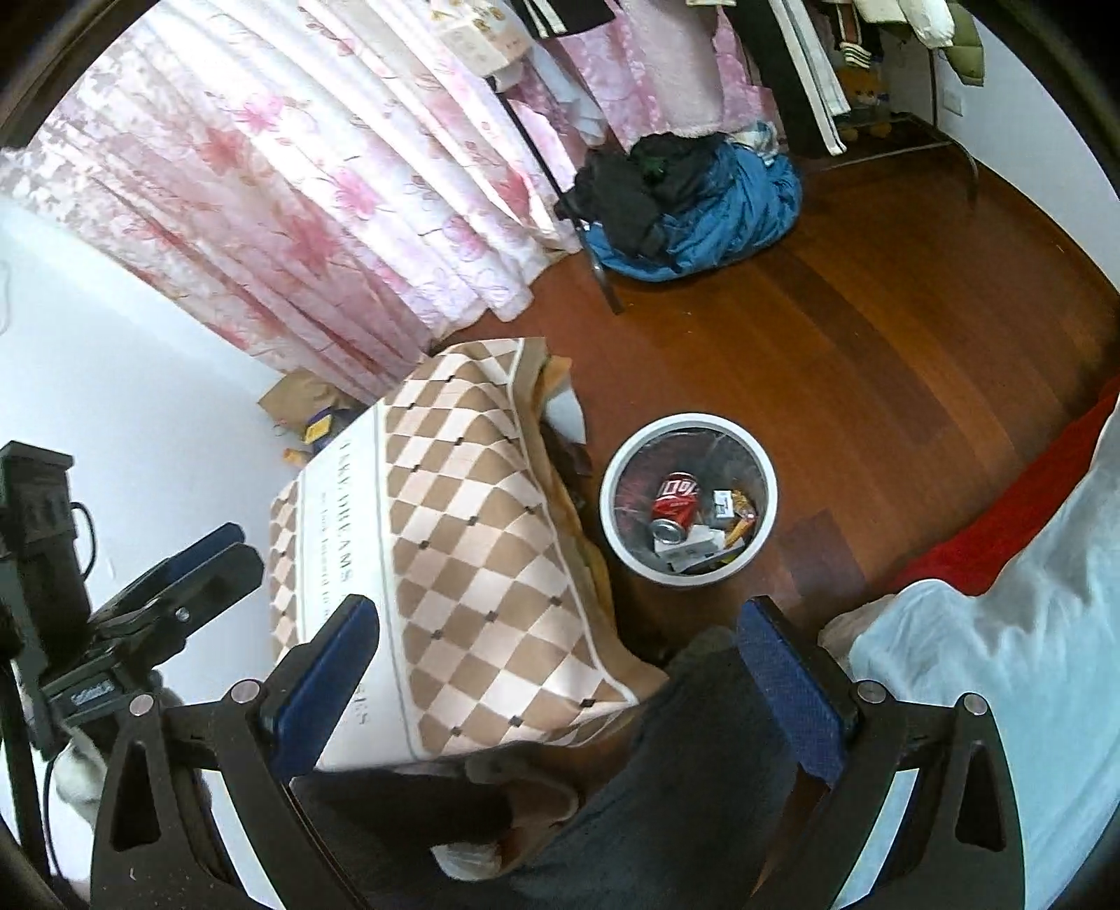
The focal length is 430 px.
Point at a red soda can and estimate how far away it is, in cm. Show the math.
Location: (678, 494)
Edges: (664, 543), (684, 473)
Size in the image = sqrt((684 - 664)**2 + (543 - 473)**2) = 73 px
Actual size ~ 11.9 cm
Depth = focal length * actual size / size in the image = 430 * 11.9 / 73 = 70.1 cm
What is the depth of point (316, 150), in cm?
71.4
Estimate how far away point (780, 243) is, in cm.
93.3
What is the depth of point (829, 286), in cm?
83.2
